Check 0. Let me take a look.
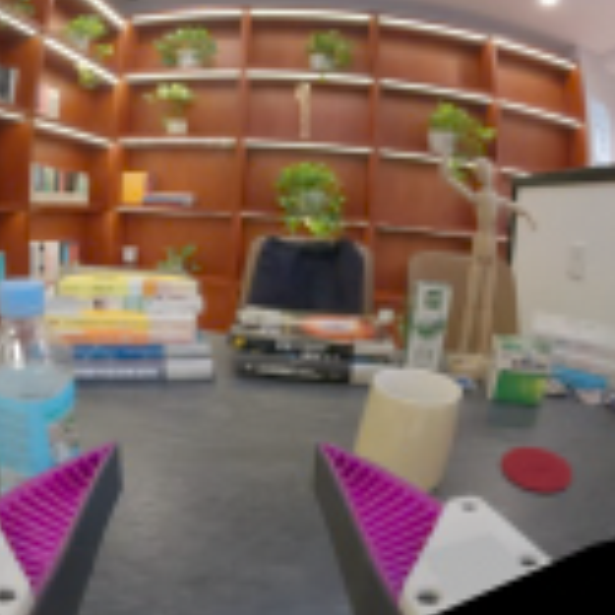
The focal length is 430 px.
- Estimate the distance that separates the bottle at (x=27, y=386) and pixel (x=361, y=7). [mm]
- Roughly 2842 millimeters
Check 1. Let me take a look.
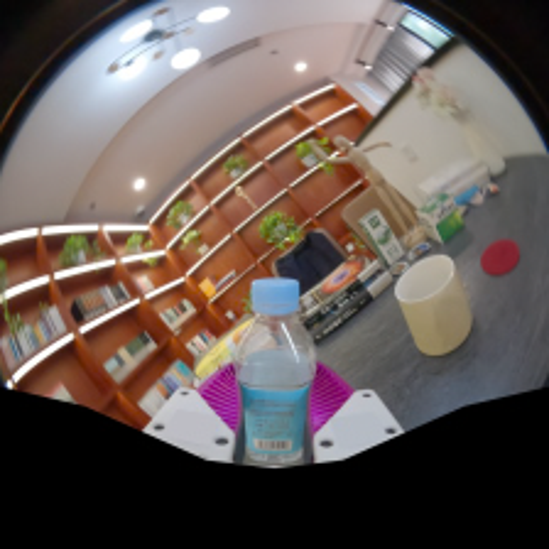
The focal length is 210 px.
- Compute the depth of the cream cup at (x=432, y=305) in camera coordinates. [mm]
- Roughly 158 millimeters
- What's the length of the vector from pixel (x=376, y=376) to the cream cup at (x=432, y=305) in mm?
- Roughly 126 millimeters
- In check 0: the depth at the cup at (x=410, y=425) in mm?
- Roughly 313 millimeters
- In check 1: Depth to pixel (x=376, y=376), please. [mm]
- Roughly 229 millimeters
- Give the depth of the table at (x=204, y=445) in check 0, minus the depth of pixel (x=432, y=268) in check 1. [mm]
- 173 millimeters
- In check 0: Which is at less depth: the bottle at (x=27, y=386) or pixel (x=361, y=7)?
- The bottle at (x=27, y=386)
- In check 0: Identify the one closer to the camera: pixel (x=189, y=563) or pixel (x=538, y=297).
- Pixel (x=189, y=563)
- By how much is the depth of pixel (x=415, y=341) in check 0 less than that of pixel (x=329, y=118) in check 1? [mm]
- 1422 millimeters
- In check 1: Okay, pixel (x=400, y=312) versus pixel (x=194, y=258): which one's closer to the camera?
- Pixel (x=400, y=312)
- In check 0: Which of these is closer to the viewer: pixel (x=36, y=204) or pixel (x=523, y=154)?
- Pixel (x=36, y=204)
